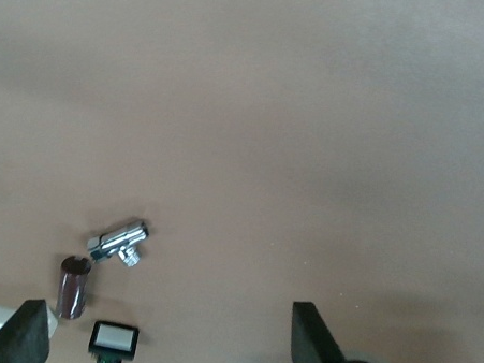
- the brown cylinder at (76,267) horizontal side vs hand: Left
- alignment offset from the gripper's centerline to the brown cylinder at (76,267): 108 mm to the left and 59 mm down
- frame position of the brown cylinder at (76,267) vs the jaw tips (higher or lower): Higher
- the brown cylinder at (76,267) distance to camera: 412 mm
